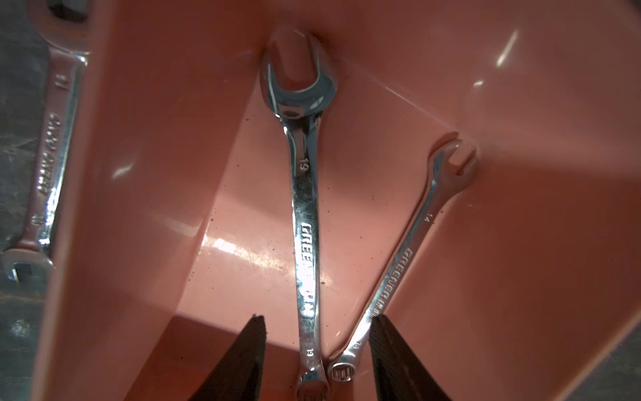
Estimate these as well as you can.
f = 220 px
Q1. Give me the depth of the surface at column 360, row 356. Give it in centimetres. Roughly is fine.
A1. 17 centimetres

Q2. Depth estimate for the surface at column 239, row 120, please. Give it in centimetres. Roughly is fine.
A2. 12 centimetres

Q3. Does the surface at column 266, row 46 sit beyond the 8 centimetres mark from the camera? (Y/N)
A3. Y

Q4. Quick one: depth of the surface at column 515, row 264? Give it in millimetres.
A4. 110 millimetres

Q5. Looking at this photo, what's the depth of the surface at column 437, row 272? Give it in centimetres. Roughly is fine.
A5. 15 centimetres

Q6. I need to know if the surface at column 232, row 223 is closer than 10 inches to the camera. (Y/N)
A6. Y

